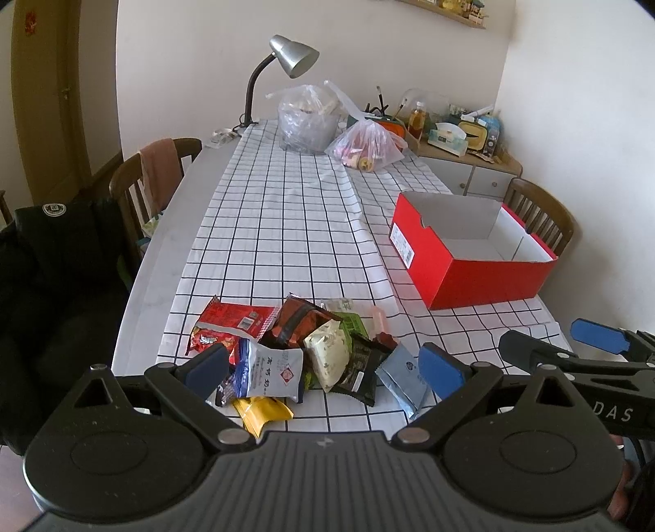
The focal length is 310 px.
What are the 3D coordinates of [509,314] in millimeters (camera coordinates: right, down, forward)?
(342, 76, 489)

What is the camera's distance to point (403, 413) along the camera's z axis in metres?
0.34

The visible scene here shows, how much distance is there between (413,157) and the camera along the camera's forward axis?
3.471 feet

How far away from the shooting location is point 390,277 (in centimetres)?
52.9

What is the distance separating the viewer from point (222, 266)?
1.633ft

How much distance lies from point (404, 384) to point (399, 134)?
847 millimetres

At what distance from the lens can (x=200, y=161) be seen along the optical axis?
84.3 centimetres

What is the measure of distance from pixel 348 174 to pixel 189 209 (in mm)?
435

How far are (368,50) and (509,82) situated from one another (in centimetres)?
74.7

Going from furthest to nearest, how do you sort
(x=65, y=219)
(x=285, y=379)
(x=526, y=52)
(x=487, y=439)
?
(x=526, y=52) > (x=65, y=219) > (x=285, y=379) > (x=487, y=439)

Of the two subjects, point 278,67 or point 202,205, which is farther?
point 278,67

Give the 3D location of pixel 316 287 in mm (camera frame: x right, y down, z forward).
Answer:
(-14, 23, 491)

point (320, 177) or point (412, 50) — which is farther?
point (412, 50)

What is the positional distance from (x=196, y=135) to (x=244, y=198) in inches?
29.63

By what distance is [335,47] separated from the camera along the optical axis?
1025mm

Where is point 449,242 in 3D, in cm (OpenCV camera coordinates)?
(27.6, -6.7, 64.0)

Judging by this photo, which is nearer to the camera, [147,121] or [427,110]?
[147,121]

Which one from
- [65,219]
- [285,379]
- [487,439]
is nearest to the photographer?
[487,439]

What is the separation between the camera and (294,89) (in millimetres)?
879

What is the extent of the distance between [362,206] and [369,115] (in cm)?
44.9

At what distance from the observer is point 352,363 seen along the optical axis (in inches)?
13.51

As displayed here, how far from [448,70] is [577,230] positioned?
3.026 feet

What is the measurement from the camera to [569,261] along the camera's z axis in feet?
3.12
